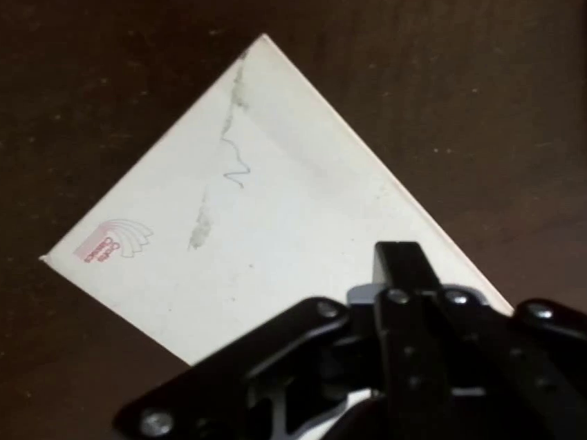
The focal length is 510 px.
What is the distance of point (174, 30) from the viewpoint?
0.622ft

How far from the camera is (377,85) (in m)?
0.211

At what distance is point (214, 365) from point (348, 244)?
13.8 cm

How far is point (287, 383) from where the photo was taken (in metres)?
0.105

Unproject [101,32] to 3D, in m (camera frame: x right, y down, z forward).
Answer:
(-0.070, -0.068, 0.185)

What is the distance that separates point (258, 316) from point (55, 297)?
8.6cm

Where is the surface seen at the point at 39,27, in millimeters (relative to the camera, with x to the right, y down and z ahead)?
(-90, -68, 181)

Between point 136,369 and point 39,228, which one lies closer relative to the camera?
point 39,228

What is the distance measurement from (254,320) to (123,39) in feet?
0.429

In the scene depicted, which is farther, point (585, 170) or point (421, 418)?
point (585, 170)

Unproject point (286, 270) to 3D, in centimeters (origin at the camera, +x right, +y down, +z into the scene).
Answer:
(-0.3, 2.3, 23.0)

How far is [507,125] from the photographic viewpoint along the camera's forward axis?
0.748 feet

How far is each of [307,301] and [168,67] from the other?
116 mm

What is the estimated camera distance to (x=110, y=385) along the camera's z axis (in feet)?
0.760

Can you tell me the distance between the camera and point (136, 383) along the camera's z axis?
0.234 metres

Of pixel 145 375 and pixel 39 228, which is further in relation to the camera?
pixel 145 375

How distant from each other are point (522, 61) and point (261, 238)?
13.8 centimetres

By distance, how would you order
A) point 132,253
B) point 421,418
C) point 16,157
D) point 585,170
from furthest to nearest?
point 585,170 > point 132,253 > point 16,157 > point 421,418

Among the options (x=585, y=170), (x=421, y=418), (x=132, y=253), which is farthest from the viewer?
(x=585, y=170)

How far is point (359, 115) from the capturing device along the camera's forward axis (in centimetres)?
21.3

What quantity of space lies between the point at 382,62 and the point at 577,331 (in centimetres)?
13.4

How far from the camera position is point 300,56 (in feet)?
0.660

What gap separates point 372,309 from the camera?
131 millimetres
